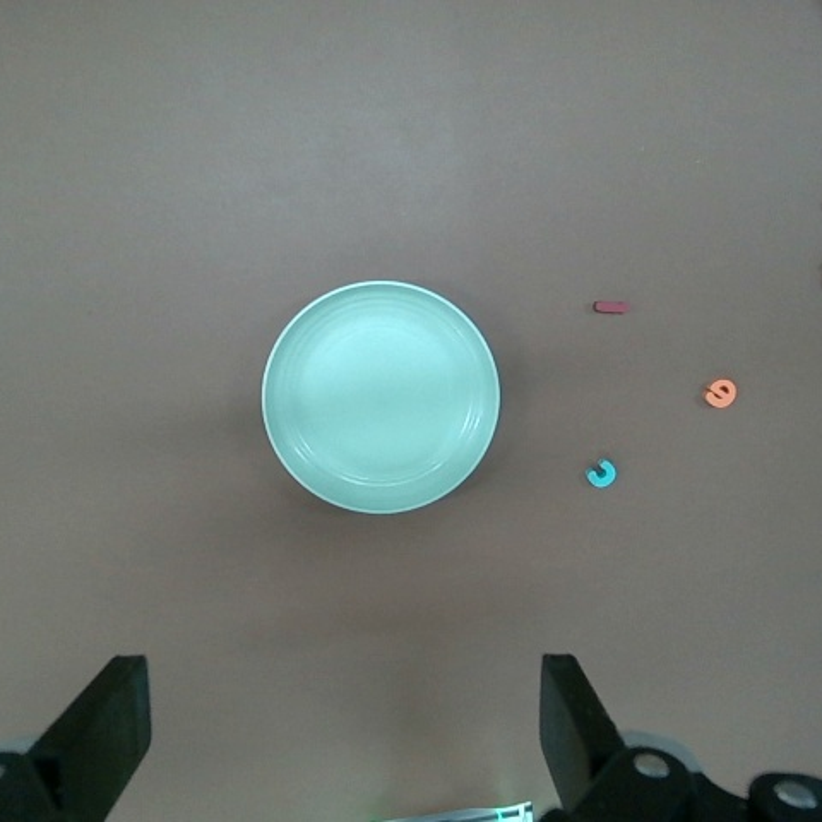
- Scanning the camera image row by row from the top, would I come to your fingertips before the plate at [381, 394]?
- No.
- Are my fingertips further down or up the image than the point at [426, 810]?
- The fingertips are further up in the image.
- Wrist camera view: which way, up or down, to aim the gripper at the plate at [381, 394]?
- Up.
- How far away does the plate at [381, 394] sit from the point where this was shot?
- I'd say 57.6 cm.
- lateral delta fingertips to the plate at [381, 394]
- Should be 0.3 cm right.
